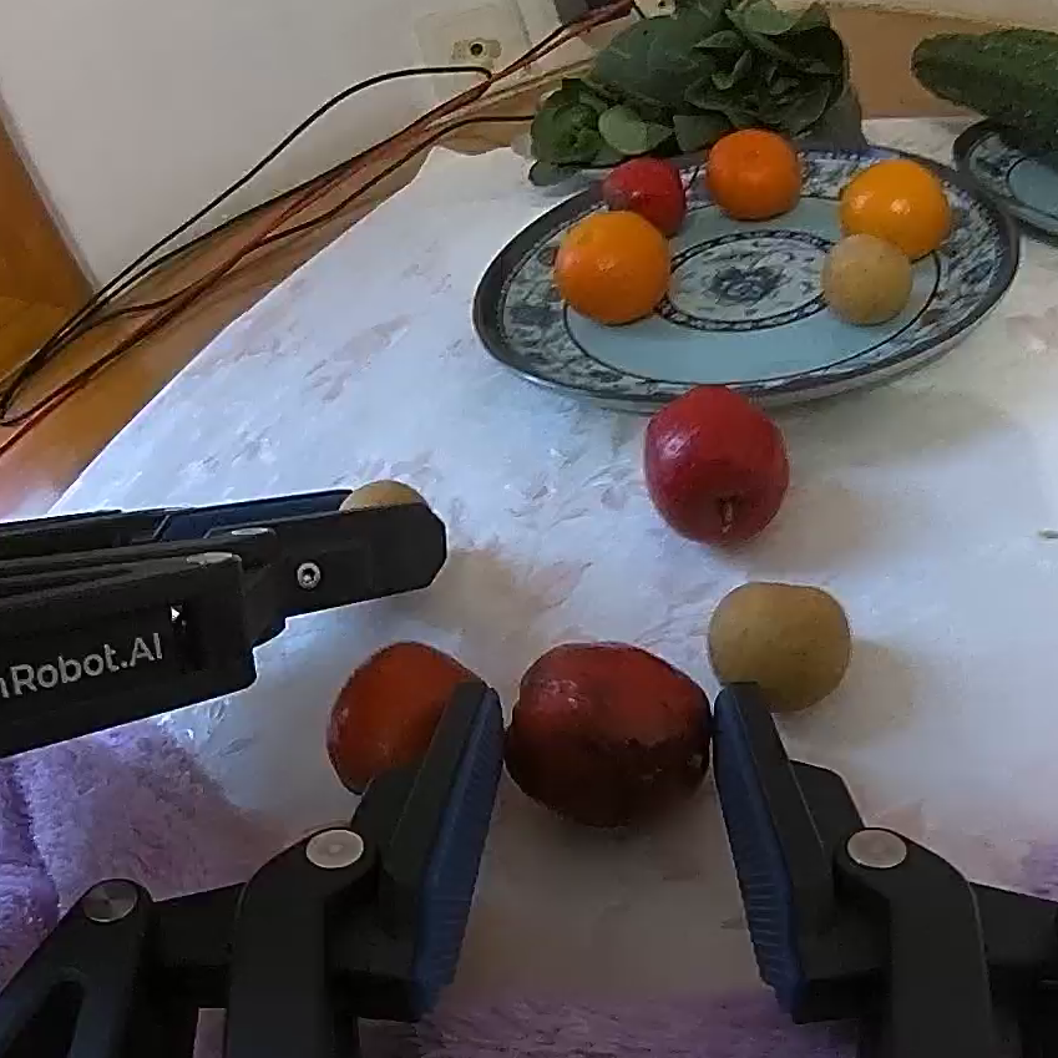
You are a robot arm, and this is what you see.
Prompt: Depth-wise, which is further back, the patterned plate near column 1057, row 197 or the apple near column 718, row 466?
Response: Of the patterned plate near column 1057, row 197 and the apple near column 718, row 466, the one with the larger depth is the patterned plate.

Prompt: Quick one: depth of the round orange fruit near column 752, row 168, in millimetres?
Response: The estimated depth of the round orange fruit near column 752, row 168 from the camera is 251 millimetres.

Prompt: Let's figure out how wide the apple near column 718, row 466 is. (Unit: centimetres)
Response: Edge to edge, the apple near column 718, row 466 spans 2.9 centimetres.

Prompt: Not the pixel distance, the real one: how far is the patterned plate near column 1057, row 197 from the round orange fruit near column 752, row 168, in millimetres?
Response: The distance separating the patterned plate near column 1057, row 197 and the round orange fruit near column 752, row 168 is roughly 121 millimetres.

